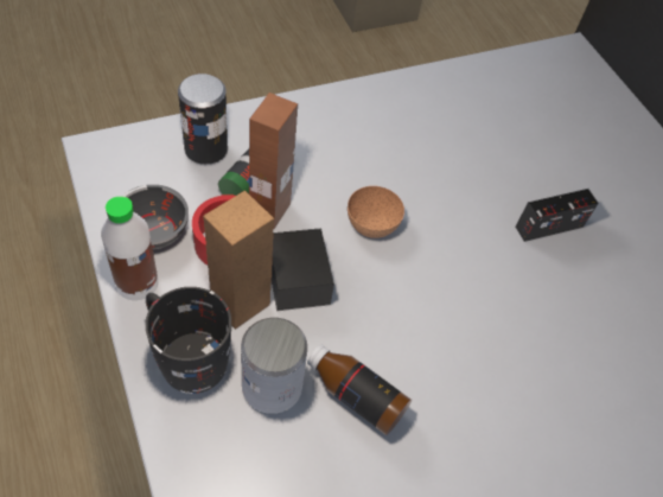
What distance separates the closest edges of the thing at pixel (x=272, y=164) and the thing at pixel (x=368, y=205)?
0.081 m.
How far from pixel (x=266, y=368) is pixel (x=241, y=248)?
0.133 m.
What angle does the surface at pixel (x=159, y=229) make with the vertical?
90 degrees.
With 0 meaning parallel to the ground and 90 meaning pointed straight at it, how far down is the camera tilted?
53 degrees.
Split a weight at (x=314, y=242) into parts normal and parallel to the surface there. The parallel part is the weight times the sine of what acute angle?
0 degrees.
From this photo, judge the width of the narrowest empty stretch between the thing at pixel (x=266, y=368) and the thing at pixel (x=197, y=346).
0.016 m.
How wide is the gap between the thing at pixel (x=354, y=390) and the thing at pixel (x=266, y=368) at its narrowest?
0.010 m.
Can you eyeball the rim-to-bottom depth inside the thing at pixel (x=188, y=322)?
0.096 m.
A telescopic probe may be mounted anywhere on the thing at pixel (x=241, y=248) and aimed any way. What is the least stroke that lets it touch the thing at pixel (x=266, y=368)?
0.055 m.
